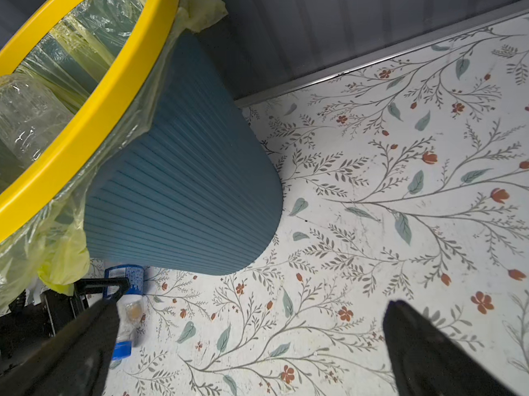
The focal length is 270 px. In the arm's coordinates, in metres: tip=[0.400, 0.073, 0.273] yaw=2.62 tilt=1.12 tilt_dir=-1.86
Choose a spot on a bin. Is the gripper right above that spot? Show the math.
Bin: pixel (44, 182)
Where the gripper would land: (358, 342)
Offset right in the picture ≈ -0.091 m
Offset up in the picture ≈ 0.055 m
Picture right, in the arm's axes = (cos(yaw), sin(yaw)) = (cos(2.62), sin(2.62)) = (-0.867, 0.498)
Picture up, in the arm's axes = (-sin(yaw), cos(yaw)) = (-0.498, -0.867)
Move = offset right × picture right + offset up × picture up = -0.091 × (-0.867, 0.498) + 0.055 × (-0.498, -0.867) = (0.052, -0.093) m
Target = tip + move = (0.400, 0.073) + (0.052, -0.093) = (0.452, -0.020) m
Length of the move = √(0.052² + (-0.093)²) = 0.107 m
Lined up (within 0.02 m)? 0.107 ≥ 0.02, so no
